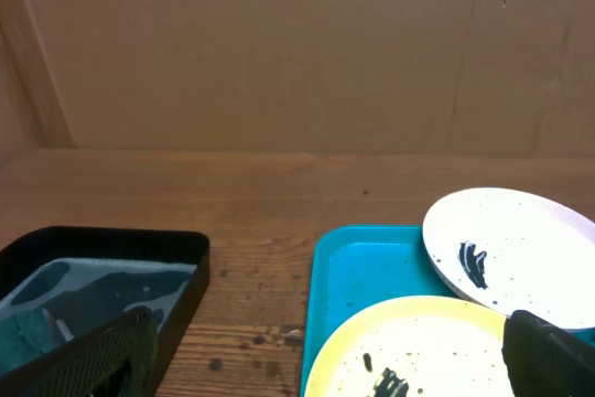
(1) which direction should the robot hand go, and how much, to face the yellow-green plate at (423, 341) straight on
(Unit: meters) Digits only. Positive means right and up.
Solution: +0.072, -0.147
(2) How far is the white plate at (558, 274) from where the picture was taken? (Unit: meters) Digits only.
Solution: 0.341
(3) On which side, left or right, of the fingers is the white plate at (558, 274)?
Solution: right
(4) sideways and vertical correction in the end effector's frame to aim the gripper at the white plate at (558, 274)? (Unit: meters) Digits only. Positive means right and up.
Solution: +0.219, -0.142
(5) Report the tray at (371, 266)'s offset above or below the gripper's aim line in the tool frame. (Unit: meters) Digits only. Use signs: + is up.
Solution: -0.145
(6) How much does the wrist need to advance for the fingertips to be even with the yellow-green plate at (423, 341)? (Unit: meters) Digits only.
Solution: 0.129
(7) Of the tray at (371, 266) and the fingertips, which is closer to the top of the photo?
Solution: the tray at (371, 266)
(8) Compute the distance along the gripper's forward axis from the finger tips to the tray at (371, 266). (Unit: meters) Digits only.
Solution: 0.221
